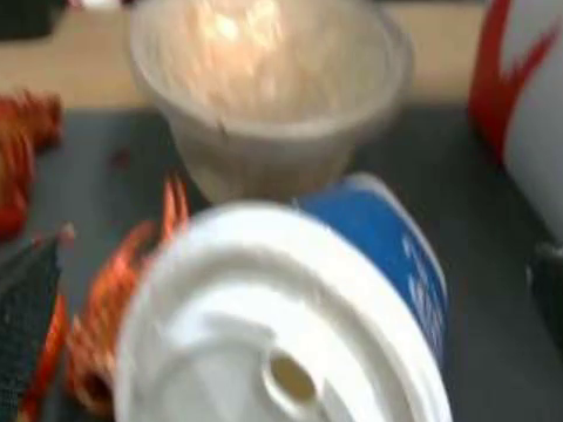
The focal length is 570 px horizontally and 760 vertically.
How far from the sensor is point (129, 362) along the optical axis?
5.70 inches

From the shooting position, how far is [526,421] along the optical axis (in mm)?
220

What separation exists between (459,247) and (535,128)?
0.192 feet

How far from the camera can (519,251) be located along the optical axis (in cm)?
30.5

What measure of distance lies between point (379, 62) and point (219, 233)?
20.3 centimetres

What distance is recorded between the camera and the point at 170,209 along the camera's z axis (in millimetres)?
260

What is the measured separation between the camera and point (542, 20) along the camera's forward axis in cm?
28.1

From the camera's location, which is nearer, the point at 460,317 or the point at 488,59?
the point at 460,317

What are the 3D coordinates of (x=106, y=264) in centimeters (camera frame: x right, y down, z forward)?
(-9.0, 2.1, 28.5)

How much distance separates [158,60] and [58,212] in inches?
3.54

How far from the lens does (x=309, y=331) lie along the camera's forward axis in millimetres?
123

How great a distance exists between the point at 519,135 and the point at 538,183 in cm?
2.8

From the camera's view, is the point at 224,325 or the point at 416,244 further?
the point at 416,244

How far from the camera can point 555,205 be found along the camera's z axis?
0.285m

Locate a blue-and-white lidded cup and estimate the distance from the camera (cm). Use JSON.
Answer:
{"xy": [290, 400], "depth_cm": 12.5}

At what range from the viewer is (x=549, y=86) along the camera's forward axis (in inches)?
10.95

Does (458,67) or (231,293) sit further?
(458,67)

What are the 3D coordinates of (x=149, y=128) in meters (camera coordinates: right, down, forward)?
(-0.095, -0.044, 0.404)
